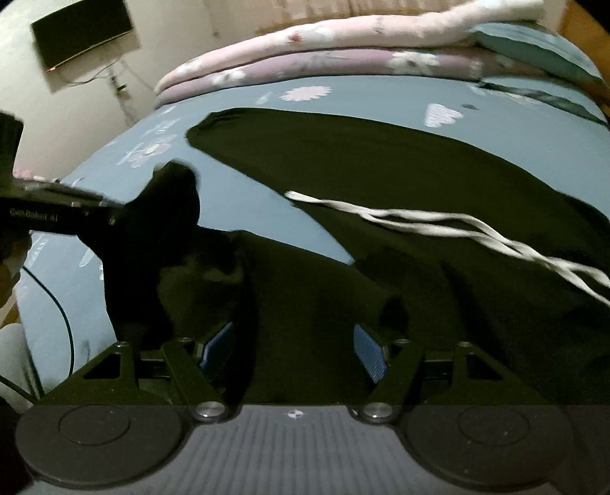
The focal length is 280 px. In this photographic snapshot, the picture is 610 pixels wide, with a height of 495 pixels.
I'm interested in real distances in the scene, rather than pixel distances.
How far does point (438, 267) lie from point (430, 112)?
405 millimetres

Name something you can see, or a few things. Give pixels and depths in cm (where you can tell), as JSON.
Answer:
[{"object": "wall screen", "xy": [82, 36]}, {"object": "blue flowered sheet", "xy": [248, 206], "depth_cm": 36.8}, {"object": "white drawstring", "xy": [438, 224], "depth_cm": 24.9}, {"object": "teal pillow", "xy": [533, 42]}, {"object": "black cable", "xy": [67, 325]}, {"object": "raised cloth", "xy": [167, 213]}]

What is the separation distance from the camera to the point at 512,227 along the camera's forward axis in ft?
0.730

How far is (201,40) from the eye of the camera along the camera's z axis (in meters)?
1.894

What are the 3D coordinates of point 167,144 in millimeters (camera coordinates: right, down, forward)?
(-365, -324, 682)

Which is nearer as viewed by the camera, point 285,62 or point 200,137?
point 200,137

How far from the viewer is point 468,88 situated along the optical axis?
548mm

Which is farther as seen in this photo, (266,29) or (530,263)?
(266,29)

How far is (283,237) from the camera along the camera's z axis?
0.308m

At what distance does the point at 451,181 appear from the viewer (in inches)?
11.53

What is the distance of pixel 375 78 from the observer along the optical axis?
0.703 m

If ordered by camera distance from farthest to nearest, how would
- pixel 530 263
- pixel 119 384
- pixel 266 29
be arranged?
1. pixel 266 29
2. pixel 530 263
3. pixel 119 384

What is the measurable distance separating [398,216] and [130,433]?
282 mm

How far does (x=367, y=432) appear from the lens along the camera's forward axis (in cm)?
4.9

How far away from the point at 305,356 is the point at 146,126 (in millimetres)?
1235

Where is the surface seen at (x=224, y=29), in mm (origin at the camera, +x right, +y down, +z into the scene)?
(-723, -2292, 2034)

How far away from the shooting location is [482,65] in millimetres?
542

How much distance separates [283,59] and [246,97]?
0.810ft
